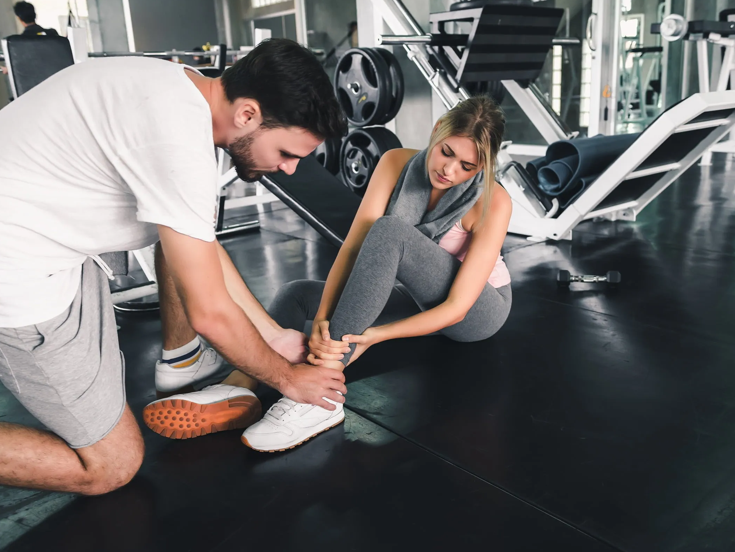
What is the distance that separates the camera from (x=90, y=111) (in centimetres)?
103

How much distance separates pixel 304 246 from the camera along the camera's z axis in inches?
128

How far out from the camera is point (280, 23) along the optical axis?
8.73m

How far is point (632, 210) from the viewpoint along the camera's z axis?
3.45 m

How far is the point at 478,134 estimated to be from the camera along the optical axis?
1591mm

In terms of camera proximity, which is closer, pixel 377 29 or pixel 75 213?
pixel 75 213

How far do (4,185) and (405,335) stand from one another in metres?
0.94

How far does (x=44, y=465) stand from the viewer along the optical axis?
47.1 inches

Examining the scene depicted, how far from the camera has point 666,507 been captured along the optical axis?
3.84ft

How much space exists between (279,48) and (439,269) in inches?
29.4

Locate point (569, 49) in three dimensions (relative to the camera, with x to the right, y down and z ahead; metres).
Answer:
(1.70, -1.91, 5.27)

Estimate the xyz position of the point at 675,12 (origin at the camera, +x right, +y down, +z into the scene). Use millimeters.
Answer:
(3120, -2667, 6317)

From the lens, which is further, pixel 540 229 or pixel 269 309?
pixel 540 229

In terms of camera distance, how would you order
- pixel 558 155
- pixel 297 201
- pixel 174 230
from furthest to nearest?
1. pixel 558 155
2. pixel 297 201
3. pixel 174 230

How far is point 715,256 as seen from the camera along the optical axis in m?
2.74

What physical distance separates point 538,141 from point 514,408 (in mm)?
4328

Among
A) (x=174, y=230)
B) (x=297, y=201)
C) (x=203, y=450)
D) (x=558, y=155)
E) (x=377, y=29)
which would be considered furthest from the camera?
(x=377, y=29)

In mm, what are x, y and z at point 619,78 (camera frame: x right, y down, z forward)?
(1990, -1552, 4922)

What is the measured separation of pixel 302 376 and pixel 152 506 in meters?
0.39

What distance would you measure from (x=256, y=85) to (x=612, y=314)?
61.1 inches

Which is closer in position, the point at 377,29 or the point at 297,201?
the point at 297,201

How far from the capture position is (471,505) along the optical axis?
3.96 feet

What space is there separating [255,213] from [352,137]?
93 cm
